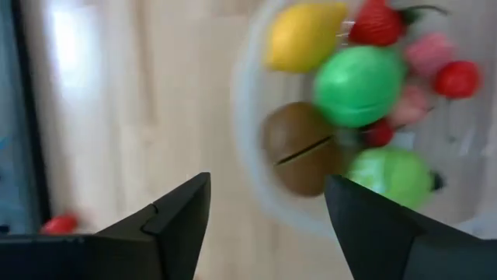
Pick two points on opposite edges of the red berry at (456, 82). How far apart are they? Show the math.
Real span ≈ 2.3 cm
Edge pixels: (456, 61), (456, 98)
Apparent span = 98 − 61 = 37 px
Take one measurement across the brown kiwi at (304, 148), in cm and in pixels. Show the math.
Real span ≈ 4.6 cm
Edge pixels: (273, 165), (333, 133)
Apparent span = √((333 − 273)² + (165 − 133)²) = 68 px
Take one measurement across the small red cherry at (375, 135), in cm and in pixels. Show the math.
Real span ≈ 1.9 cm
Edge pixels: (365, 140), (392, 127)
Apparent span = √((392 − 365)² + (140 − 127)²) = 30 px
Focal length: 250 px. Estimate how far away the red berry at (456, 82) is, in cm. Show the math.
Depth = focal length × real span / apparent span = 250 × 2.3 / 37 = 15.5 cm
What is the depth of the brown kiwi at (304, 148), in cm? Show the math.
Depth = focal length × real span / apparent span = 250 × 4.6 / 68 = 16.9 cm
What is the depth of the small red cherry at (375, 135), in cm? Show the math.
Depth = focal length × real span / apparent span = 250 × 1.9 / 30 = 15.8 cm
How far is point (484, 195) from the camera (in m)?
0.174
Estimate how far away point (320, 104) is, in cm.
17.0
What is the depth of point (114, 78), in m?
0.232
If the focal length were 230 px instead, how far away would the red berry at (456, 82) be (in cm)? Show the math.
Depth = focal length × real span / apparent span = 230 × 2.3 / 37 = 14.3 cm
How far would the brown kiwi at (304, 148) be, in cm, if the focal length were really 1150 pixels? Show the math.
Depth = focal length × real span / apparent span = 1150 × 4.6 / 68 = 77.8 cm
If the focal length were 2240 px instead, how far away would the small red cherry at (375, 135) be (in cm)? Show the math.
Depth = focal length × real span / apparent span = 2240 × 1.9 / 30 = 141.9 cm
